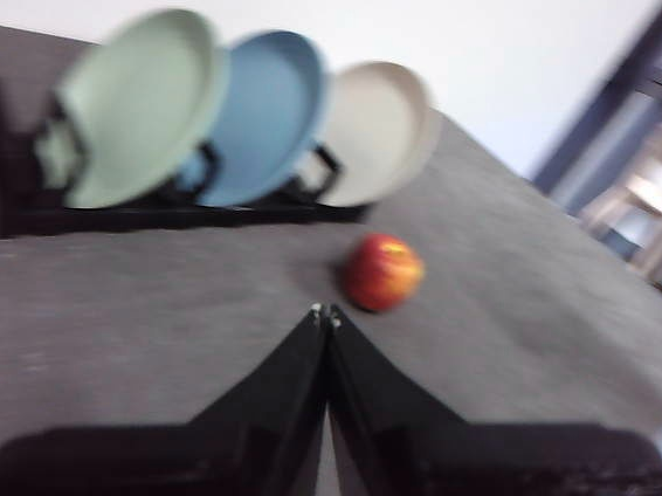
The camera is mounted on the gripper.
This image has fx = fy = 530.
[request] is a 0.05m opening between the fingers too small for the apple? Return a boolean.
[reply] True
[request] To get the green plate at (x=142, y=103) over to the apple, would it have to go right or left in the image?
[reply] Right.
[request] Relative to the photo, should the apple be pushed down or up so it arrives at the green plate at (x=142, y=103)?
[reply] Up.
